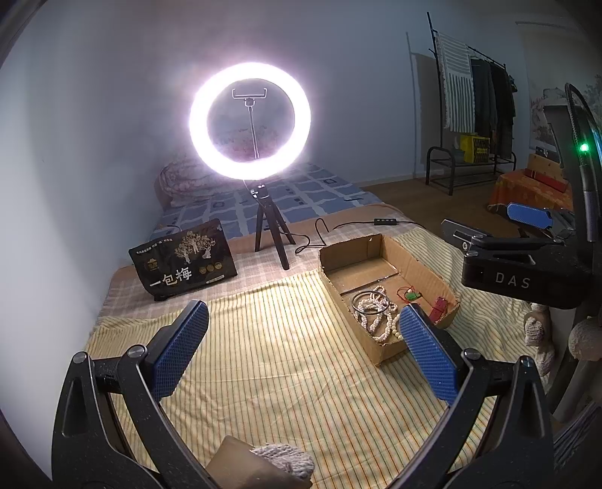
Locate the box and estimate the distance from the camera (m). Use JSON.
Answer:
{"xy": [414, 263], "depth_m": 0.418}

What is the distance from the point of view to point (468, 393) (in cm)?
4.4

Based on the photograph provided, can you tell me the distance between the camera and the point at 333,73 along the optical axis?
59.31 inches

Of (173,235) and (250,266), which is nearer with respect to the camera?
(173,235)

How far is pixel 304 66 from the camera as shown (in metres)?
1.431

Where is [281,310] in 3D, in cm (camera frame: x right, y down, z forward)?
(-3.9, 14.0, 42.9)

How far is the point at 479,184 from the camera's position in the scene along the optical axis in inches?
73.05

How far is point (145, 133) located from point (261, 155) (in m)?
1.004

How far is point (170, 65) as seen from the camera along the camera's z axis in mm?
1114

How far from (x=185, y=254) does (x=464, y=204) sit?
189.5 cm

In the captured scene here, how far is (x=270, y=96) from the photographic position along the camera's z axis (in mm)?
425

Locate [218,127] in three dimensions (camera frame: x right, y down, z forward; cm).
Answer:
(-17.4, -23.0, 42.7)

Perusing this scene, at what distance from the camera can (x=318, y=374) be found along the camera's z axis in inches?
11.79

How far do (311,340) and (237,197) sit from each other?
3.087ft

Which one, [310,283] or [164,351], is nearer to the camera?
[164,351]

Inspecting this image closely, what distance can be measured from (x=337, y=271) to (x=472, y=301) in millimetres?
305

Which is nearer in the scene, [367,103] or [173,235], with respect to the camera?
[173,235]

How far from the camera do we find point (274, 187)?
1209mm

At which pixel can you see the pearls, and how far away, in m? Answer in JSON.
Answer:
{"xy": [377, 301], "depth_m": 0.391}
